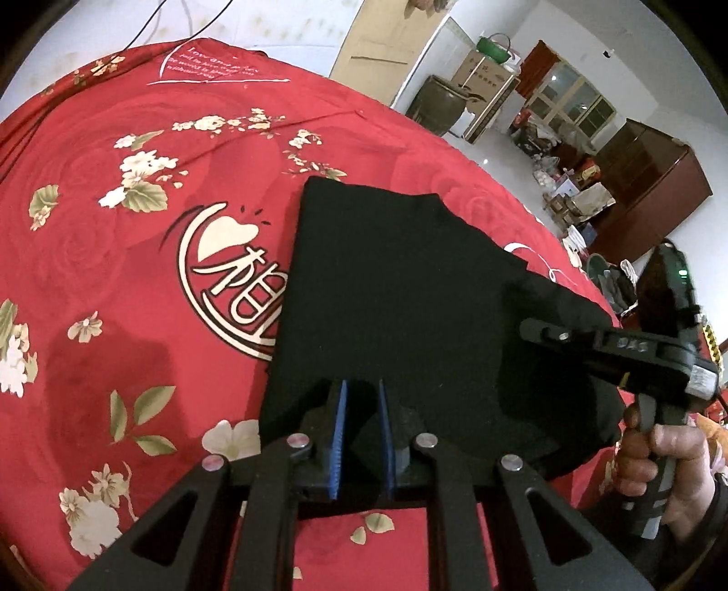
Input: If you stretched a string from the spot at (467,200) straight to the spot at (180,324), how long would it be in cm?
Output: approximately 29.1 centimetres
Input: How far does the camera sit from the spot at (468,149) in cm?
Output: approximately 208.8 centimetres
Input: Depth estimate for the spot at (527,303), please. Report lengths in cm.
Output: approximately 21.1 centimetres
Input: Which sits in front relative to the camera, the spot at (478,253) or the spot at (467,200)?
Output: the spot at (478,253)
